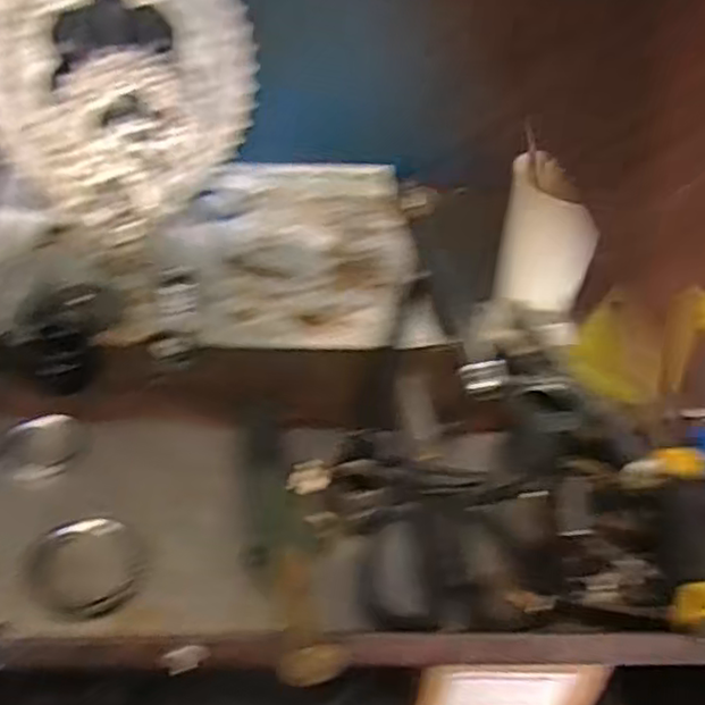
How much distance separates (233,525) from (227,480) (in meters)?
0.029

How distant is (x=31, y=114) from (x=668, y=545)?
0.457m

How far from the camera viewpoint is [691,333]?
0.477 m

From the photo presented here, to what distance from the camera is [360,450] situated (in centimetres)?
40.0

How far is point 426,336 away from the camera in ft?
1.574

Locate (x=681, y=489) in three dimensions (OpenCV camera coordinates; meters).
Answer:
(0.157, 0.067, 0.370)

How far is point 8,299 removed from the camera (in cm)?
45.2

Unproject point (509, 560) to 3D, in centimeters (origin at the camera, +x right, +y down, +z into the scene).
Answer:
(7.6, 10.2, 36.3)

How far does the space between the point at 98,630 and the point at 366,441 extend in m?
0.170

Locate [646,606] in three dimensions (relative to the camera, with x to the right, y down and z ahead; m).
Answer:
(0.129, 0.113, 0.331)

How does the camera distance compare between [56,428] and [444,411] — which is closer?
[56,428]

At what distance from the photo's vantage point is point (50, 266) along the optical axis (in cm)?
49.2

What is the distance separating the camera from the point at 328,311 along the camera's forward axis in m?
0.497

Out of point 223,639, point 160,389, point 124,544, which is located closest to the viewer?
point 223,639

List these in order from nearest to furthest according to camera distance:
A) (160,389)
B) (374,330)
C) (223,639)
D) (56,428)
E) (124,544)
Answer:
(223,639)
(124,544)
(56,428)
(160,389)
(374,330)

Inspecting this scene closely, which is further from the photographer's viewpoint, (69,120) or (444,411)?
(69,120)

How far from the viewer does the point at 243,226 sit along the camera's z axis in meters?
0.557

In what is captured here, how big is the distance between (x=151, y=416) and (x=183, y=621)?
130 mm

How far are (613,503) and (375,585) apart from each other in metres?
0.138

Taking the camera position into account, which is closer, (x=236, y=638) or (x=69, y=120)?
(x=236, y=638)

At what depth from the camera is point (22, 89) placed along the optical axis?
49.1 cm

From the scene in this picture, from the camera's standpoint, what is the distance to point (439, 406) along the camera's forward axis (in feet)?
1.445

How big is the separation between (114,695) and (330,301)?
0.909ft
